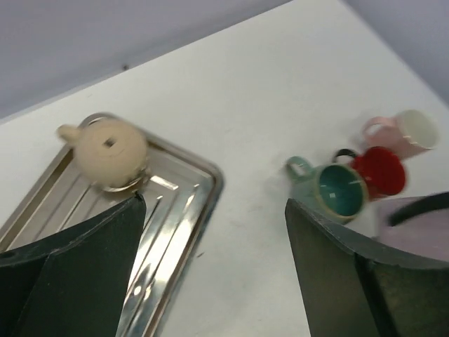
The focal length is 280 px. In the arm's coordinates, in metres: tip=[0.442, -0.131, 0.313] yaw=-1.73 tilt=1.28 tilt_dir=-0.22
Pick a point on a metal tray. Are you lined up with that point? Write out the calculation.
Metal tray: at (181, 192)
Going straight down, the gripper lands at: (181, 254)
Error right in the image: about -0.007 m
Error up in the image: about 0.098 m
Image right, in the arm's axes = (cos(yaw), sin(yaw)) = (cos(-1.73), sin(-1.73)) = (-0.159, -0.987)
Image up, in the arm's axes = (-sin(yaw), cos(yaw)) = (0.987, -0.159)
Move = error right * image right + error up * image up = -0.007 * (-0.159, -0.987) + 0.098 * (0.987, -0.159) = (0.098, -0.009) m
New position = tip + move = (0.442, -0.131) + (0.098, -0.009) = (0.540, -0.140) m
Distance to move = sqrt(0.098^2 + (-0.009)^2) = 0.098 m
Lined up (within 0.02 m)? 0.098 >= 0.02, so no
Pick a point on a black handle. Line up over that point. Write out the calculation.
Black handle: at (426, 207)
Going straight down, the gripper lands at: (181, 254)
Error right in the image: about 0.192 m
Error up in the image: about 0.022 m
Image right, in the arm's axes = (cos(yaw), sin(yaw)) = (cos(-1.73), sin(-1.73)) = (-0.159, -0.987)
Image up, in the arm's axes = (-sin(yaw), cos(yaw)) = (0.987, -0.159)
Move = error right * image right + error up * image up = 0.192 * (-0.159, -0.987) + 0.022 * (0.987, -0.159) = (-0.009, -0.193) m
New position = tip + move = (0.442, -0.131) + (-0.009, -0.193) = (0.433, -0.324) m
Distance to move = sqrt((-0.009)^2 + (-0.193)^2) = 0.193 m
Lined up before moving (within 0.02 m)? 0.193 >= 0.02, so no
